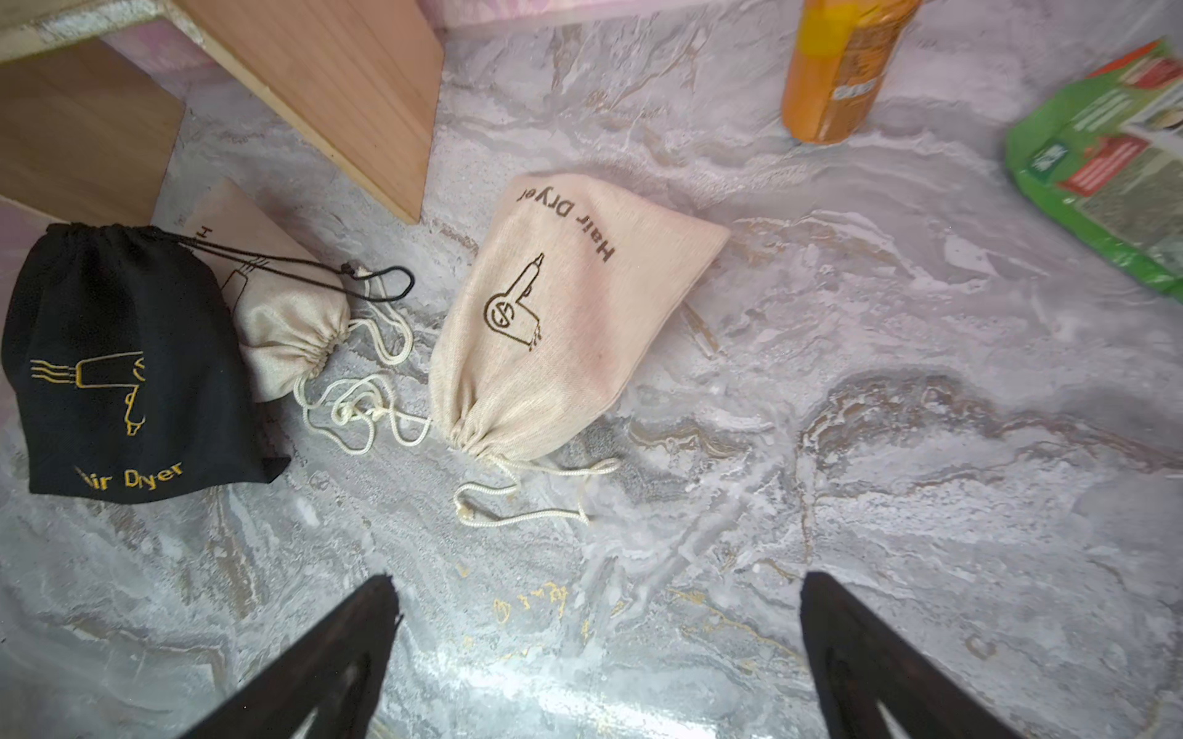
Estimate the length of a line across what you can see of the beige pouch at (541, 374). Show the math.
Actual span ≈ 26.8 cm
Edge pixels: (471, 524), (627, 191)
Apparent span = sqrt((627 - 471)^2 + (524 - 191)^2) = 368 px
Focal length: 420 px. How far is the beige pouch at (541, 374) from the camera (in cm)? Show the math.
Depth = focal length * actual span / apparent span = 420 * 26.8 / 368 = 30.6 cm
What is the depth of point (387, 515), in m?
0.350
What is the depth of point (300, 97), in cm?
28.8
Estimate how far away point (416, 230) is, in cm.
41.2
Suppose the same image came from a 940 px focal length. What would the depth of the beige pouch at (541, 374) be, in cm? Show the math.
Depth = focal length * actual span / apparent span = 940 * 26.8 / 368 = 68.5 cm
